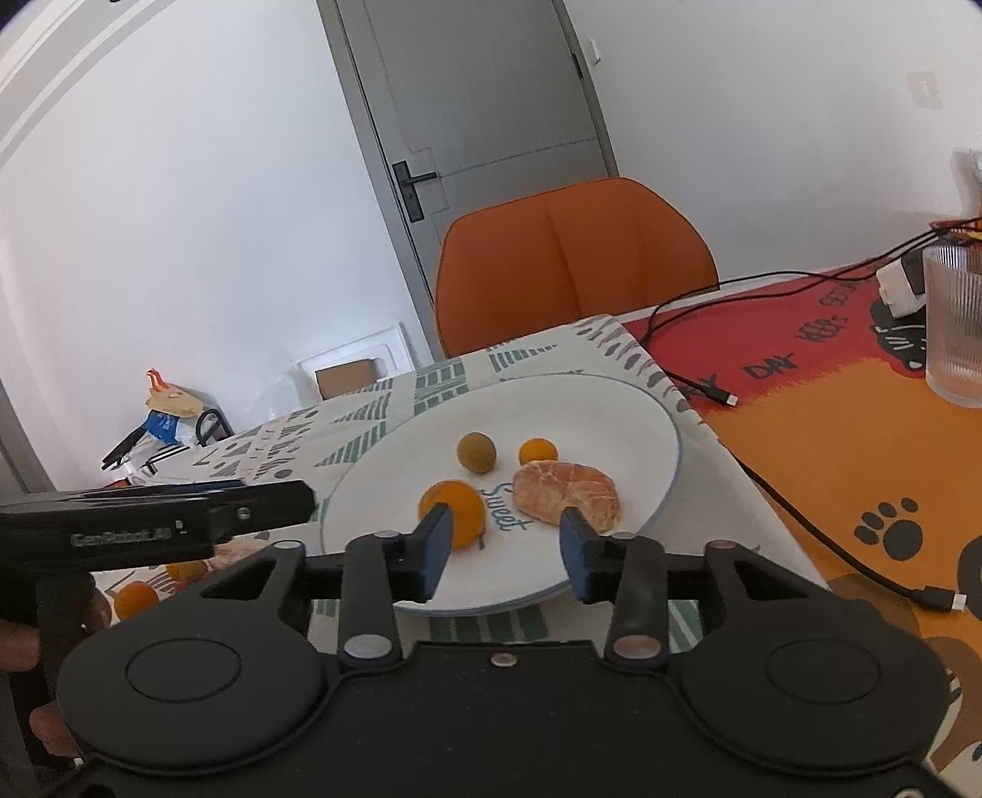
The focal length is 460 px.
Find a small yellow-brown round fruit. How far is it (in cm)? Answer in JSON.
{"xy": [475, 450], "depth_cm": 29.7}
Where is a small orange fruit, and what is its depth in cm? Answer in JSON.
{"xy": [465, 503], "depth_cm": 23.5}
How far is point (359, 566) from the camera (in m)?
0.079
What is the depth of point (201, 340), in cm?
163.2
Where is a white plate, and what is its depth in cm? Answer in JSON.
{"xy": [601, 422], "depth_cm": 28.2}
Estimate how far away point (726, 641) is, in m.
0.053
